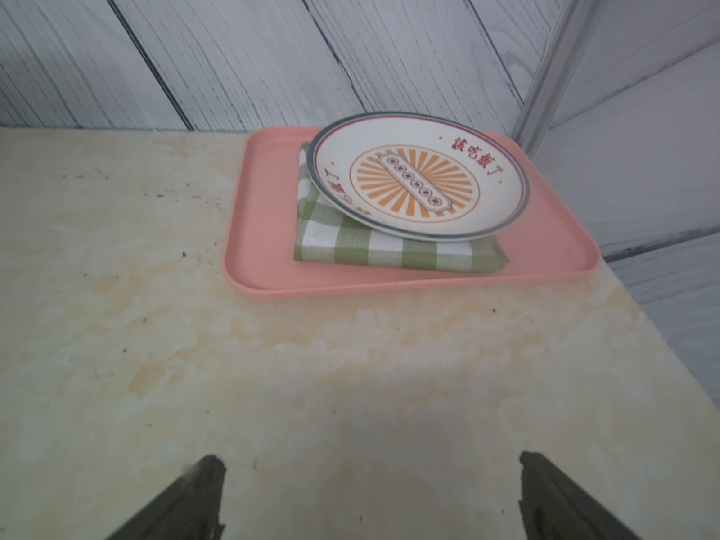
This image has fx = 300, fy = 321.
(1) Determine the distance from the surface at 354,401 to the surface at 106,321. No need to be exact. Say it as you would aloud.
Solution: One hundred sixty-two millimetres
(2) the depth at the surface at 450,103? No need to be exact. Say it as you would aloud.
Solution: Three hundred ninety millimetres
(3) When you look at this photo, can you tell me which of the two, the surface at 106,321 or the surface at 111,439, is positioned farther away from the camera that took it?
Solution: The surface at 106,321
